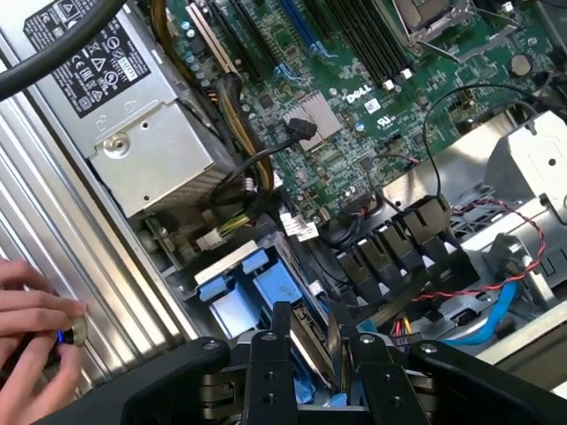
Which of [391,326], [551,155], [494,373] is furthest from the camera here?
[551,155]

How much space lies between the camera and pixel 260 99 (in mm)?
349

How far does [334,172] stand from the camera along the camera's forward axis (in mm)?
355

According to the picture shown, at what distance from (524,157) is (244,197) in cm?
24.1

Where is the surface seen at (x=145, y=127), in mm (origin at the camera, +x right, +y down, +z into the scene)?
(-81, -52, 205)

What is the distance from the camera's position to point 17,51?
0.201 metres

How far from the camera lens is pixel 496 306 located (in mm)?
221

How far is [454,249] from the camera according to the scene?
10.82 inches

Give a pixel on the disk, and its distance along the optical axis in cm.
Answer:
[307, 335], 22.7 cm

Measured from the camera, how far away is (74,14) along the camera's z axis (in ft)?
0.657

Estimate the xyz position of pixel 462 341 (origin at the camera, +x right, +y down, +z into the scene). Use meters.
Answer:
(0.113, 0.079, 0.219)

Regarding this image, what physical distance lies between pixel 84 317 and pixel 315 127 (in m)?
0.324

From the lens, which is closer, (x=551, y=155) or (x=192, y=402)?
(x=192, y=402)

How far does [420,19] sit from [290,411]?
385 millimetres

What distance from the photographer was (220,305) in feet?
0.724

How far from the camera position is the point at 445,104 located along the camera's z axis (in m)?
0.351

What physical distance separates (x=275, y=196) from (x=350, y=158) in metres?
0.099

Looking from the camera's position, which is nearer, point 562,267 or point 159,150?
point 159,150
